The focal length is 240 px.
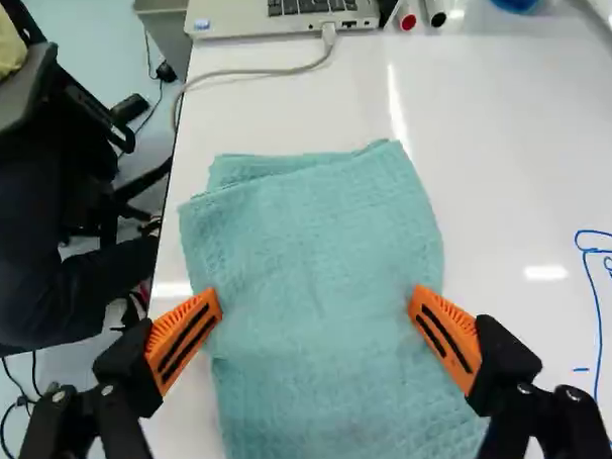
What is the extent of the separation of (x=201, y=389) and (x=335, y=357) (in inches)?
3.46

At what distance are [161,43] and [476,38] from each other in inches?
55.38

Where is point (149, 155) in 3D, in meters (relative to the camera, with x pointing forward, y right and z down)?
(1.209, -0.765, -0.361)

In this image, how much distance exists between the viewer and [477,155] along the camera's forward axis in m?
0.218

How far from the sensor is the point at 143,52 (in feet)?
4.944

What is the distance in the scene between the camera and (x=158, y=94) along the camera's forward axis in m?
1.362

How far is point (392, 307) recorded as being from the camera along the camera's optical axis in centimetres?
16.0

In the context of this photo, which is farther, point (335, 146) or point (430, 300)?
point (335, 146)

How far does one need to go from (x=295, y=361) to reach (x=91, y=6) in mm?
2807

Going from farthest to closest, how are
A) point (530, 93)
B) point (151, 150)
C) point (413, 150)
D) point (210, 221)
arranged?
point (151, 150)
point (530, 93)
point (413, 150)
point (210, 221)

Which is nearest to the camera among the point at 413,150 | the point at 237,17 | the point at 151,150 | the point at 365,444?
the point at 365,444

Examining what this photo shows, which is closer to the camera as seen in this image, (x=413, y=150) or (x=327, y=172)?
(x=327, y=172)

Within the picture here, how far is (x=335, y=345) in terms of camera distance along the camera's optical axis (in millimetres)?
149

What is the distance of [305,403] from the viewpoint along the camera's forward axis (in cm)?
14.0

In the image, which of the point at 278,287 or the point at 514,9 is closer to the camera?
the point at 278,287

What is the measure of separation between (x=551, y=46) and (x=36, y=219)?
0.816 m

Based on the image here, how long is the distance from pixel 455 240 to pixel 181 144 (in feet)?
0.838

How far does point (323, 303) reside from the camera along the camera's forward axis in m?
0.160

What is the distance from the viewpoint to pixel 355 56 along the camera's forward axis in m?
0.271

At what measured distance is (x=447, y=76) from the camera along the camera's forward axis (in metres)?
0.257

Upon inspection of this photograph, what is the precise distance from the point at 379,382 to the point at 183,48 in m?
1.532

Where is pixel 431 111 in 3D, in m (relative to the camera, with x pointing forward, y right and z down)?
(0.239, 0.124, -0.116)

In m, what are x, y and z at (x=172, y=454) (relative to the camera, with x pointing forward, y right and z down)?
(0.137, -0.080, 0.134)
